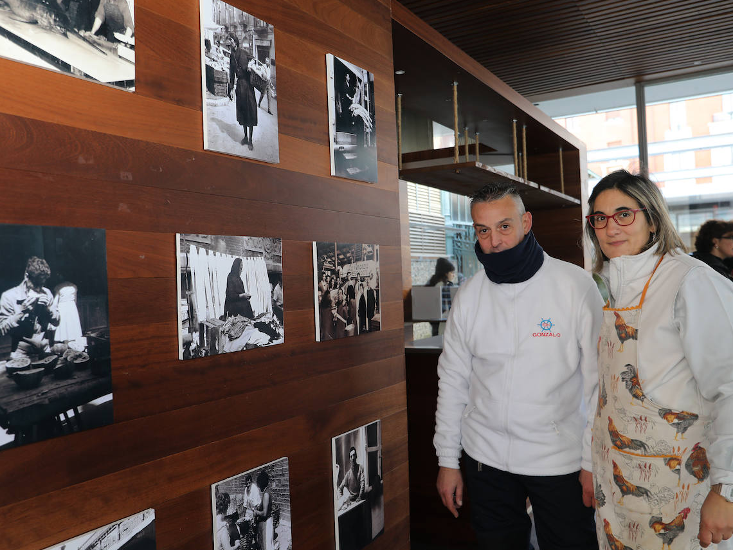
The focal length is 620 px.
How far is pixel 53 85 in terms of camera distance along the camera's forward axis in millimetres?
1262

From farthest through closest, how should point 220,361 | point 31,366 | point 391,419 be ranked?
point 391,419 > point 220,361 > point 31,366

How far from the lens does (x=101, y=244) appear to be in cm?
134

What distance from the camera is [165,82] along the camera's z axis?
60.0 inches

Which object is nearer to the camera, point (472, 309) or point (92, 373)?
point (92, 373)

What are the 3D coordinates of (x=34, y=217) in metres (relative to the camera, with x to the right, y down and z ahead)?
(-0.67, -0.11, 1.21)

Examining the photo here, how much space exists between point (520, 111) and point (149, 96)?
3.42m

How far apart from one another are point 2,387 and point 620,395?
62.7 inches

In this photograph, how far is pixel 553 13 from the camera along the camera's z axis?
13.6 feet

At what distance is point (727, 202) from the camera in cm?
549

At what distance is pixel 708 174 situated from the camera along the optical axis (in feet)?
18.3

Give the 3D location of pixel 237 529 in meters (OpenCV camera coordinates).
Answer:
(-0.36, 0.71, 1.70)

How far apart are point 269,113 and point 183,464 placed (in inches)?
40.6

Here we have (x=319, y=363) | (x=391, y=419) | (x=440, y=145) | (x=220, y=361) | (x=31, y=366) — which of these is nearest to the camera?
(x=31, y=366)

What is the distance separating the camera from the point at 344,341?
2232mm

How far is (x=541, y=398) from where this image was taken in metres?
2.18

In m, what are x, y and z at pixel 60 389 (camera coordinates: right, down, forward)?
(-0.63, 0.23, 1.24)

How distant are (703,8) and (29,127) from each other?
4.42m

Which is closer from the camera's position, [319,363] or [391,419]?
[319,363]

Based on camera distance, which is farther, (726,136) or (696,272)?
(726,136)

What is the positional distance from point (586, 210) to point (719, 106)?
139 centimetres

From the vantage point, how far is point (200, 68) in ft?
5.33

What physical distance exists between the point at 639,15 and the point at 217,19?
3589 millimetres
